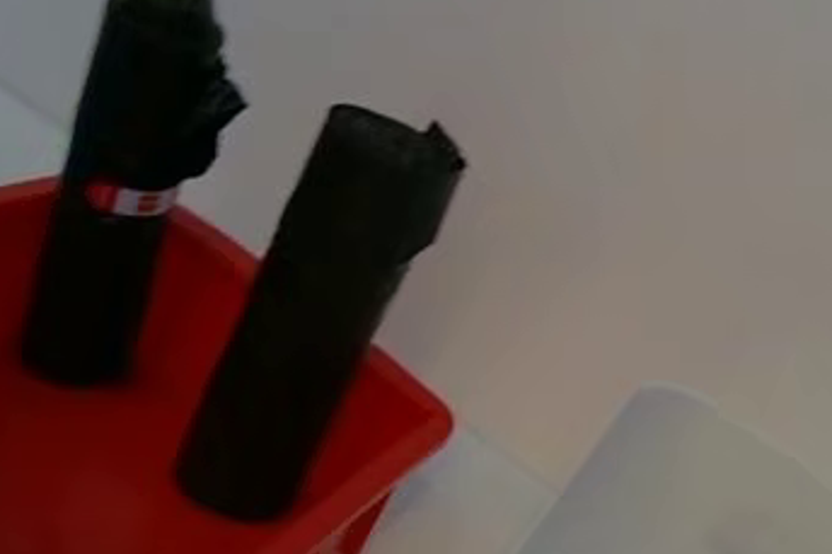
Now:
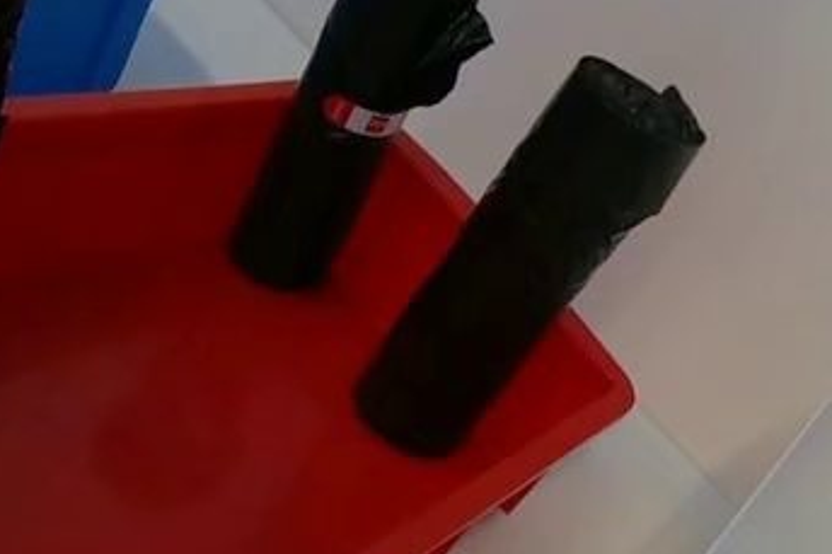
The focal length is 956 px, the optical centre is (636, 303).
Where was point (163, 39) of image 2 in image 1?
out of view
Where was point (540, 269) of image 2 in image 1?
[332, 314]
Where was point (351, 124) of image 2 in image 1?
[121, 207]
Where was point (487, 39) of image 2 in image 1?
[240, 104]
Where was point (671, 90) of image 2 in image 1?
[433, 126]
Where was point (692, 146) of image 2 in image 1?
[454, 174]
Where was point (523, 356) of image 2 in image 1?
[335, 402]
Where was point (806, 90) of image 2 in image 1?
[568, 108]
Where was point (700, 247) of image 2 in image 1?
[500, 271]
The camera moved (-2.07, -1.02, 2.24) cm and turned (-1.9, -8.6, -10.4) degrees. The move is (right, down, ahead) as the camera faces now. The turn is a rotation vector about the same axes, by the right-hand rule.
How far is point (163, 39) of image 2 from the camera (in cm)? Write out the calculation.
Match in image 1: out of view, so can't triangulate
Estimated depth ≈ 45.1 cm
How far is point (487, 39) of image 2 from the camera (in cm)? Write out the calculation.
Match in image 1: (240, 104)
Lens distortion: small
Without the rotation = (240, 104) rotated by (1.9, 8.6, 10.4) degrees = (439, 27)
Disparity in x = 439 - 487 = -48 px
Pixels from centre = 439 - 636 = -197 px
Depth = (focal length * move right - pixels from centre * move ahead) / disparity = (956 * (-2.07) - (-197) * 2.24) / (-48) = (-1978.92 - (-441.28)) / (-48) = -1537.64 / (-48) = 32.0 cm
